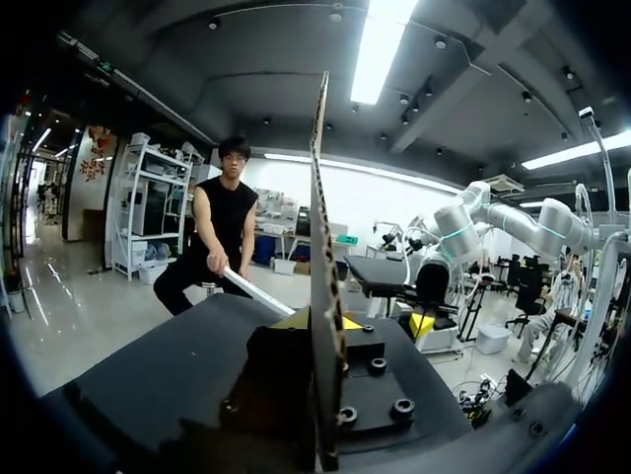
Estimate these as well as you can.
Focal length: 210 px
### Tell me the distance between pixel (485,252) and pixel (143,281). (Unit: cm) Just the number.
700.9

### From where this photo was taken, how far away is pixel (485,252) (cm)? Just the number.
411.2

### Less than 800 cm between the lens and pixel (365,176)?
yes

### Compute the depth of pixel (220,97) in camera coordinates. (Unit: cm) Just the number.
319.3

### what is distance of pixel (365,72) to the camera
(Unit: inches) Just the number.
56.6

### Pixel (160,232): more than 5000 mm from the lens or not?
no

